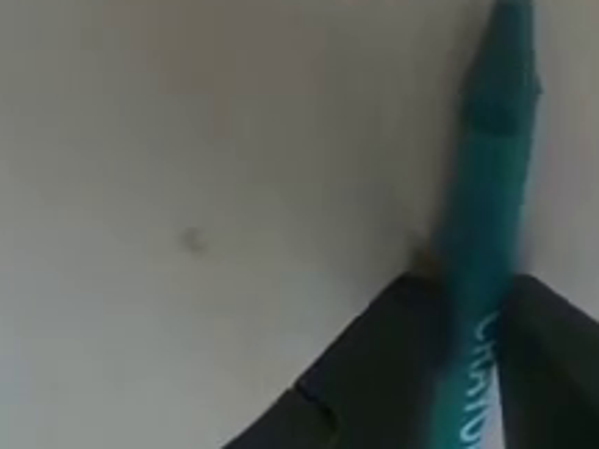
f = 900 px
**At what distance from the camera does point (311, 134) appear?**
0.08 meters.

**I need to know if the green pen seen at (478, 286) is closer than 0.04 meters to the camera.**
Nope.

**quick q: point (314, 73) under 0.1 meters from the cam?**
Yep.

**Work out how far point (395, 67) is from the camera's viewpoint.**
0.08 meters.

**What's the distance to point (170, 275) from the camera position?**
0.09 meters.

**Tell me the distance from the viewpoint to point (231, 181).**
0.08 meters.

**Checking: how far is point (275, 328) from my camera right now?**
0.10 meters.

**Between the green pen seen at (478, 286) and point (395, 67), what's the distance?**
0.03 meters.

